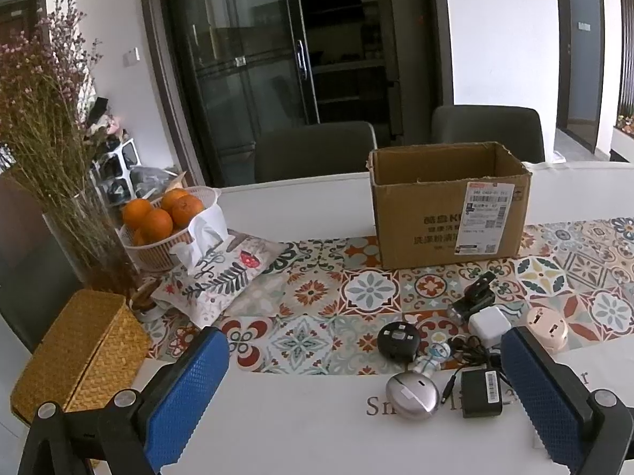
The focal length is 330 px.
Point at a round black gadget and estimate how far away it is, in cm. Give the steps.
Pixel: (397, 339)
Edge pixels: (377, 334), (418, 348)
Apparent span = sqrt((418 - 377)^2 + (348 - 334)^2) = 43 px
True span: about 5.3 cm
Depth = focal length * true span / apparent span = 330 * 5.3 / 43 = 40.7 cm
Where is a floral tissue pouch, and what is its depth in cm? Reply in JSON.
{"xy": [224, 271], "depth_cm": 48.7}
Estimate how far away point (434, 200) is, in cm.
45.2
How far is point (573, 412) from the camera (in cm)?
6.1
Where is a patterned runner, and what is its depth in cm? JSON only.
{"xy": [610, 285], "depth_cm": 42.5}
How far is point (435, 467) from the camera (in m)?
0.271
